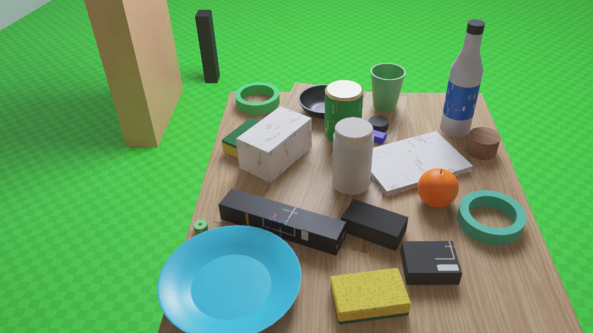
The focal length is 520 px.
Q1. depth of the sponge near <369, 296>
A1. Measured from the camera, the sponge near <369, 296> is 28.4 in away.

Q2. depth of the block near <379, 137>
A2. Measured from the camera, the block near <379, 137> is 40.6 in away.

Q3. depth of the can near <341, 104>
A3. Measured from the camera, the can near <341, 104> is 38.4 in away.

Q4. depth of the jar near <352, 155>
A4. Measured from the camera, the jar near <352, 155> is 33.8 in away.

